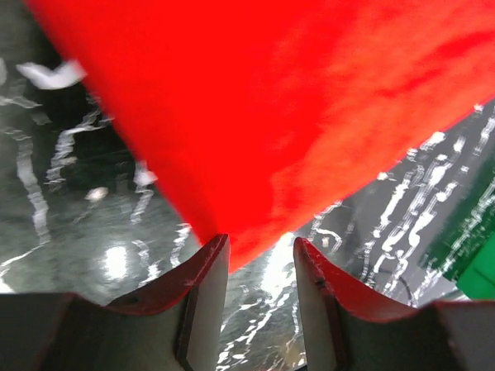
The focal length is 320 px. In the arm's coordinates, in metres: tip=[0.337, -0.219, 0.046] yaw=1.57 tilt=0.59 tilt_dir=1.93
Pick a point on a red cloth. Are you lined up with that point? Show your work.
Red cloth: pixel (263, 109)
Spot straight below the gripper: (245, 223)
Error right in the image ≈ 0.014 m
Error up in the image ≈ 0.054 m
Image right, in the arm's axes = (cos(yaw), sin(yaw)) = (cos(1.57), sin(1.57)) = (0.001, 1.000)
Image up, in the arm's axes = (-sin(yaw), cos(yaw)) = (-1.000, 0.001)
Move = error right × image right + error up × image up = 0.014 × (0.001, 1.000) + 0.054 × (-1.000, 0.001) = (-0.054, 0.014) m
Target = tip + move = (0.337, -0.219) + (-0.054, 0.014) = (0.283, -0.205) m
Length of the move = √((-0.054)² + 0.014²) = 0.056 m
Lined up (within 0.02 m)? 0.056 ≥ 0.02, so no
